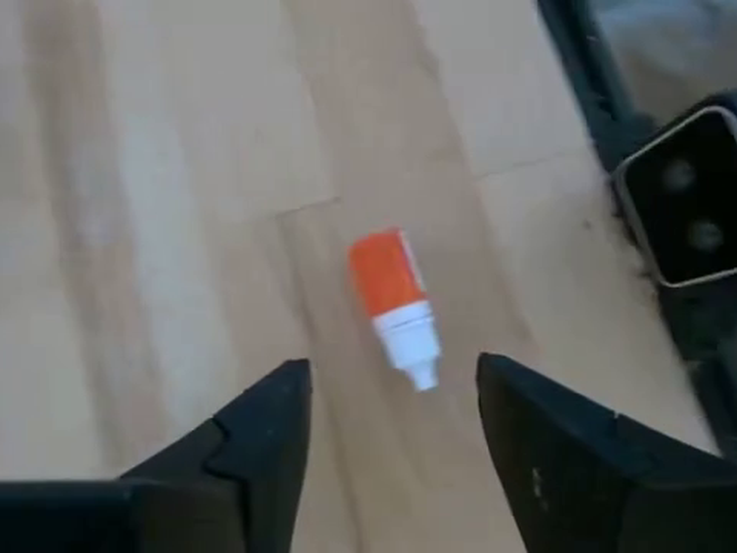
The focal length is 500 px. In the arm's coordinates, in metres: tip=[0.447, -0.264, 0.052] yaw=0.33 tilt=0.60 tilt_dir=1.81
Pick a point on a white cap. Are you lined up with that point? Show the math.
White cap: pixel (404, 327)
Spot straight below the gripper: (367, 382)
Gap right in the image: about 0.009 m
Gap up in the image: about 0.015 m
Image right, in the arm's axes = (cos(yaw), sin(yaw)) = (cos(0.33), sin(0.33)) = (0.946, 0.324)
Image up, in the arm's axes = (-sin(yaw), cos(yaw)) = (-0.324, 0.946)
Move = gap right * image right + gap up * image up = 0.009 * (0.946, 0.324) + 0.015 * (-0.324, 0.946) = (0.004, 0.017) m
Goal = tip + move = (0.447, -0.264) + (0.004, 0.017) = (0.451, -0.247) m
Distance to move = sqrt(0.004^2 + 0.017^2) = 0.017 m
Lined up (within 0.02 m)? 0.017 < 0.02, so yes
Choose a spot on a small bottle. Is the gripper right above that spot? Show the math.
Small bottle: pixel (380, 255)
Spot straight below the gripper: (367, 382)
Gap right in the image: about 0.003 m
Gap up in the image: about 0.037 m
Image right, in the arm's axes = (cos(yaw), sin(yaw)) = (cos(0.33), sin(0.33)) = (0.946, 0.324)
Image up, in the arm's axes = (-sin(yaw), cos(yaw)) = (-0.324, 0.946)
Move = gap right * image right + gap up * image up = 0.003 * (0.946, 0.324) + 0.037 * (-0.324, 0.946) = (-0.009, 0.036) m
Goal = tip + move = (0.447, -0.264) + (-0.009, 0.036) = (0.438, -0.228) m
Distance to move = sqrt((-0.009)^2 + 0.036^2) = 0.037 m
Lined up (within 0.02 m)? 0.037 >= 0.02, so no
